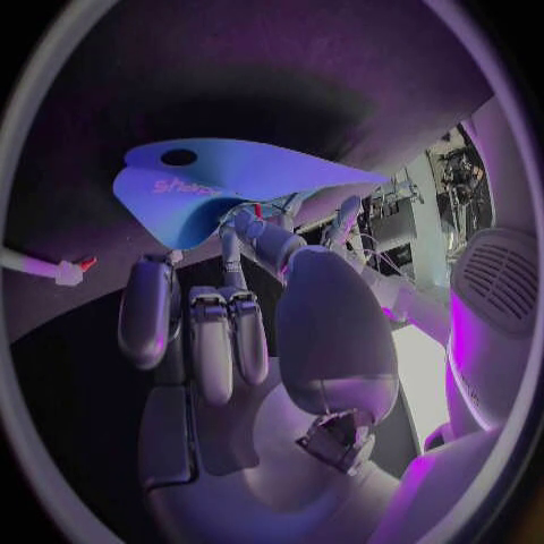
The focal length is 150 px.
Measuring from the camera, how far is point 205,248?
0.322 metres

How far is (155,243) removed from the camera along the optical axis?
5.82 inches

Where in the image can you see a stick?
(41,264)
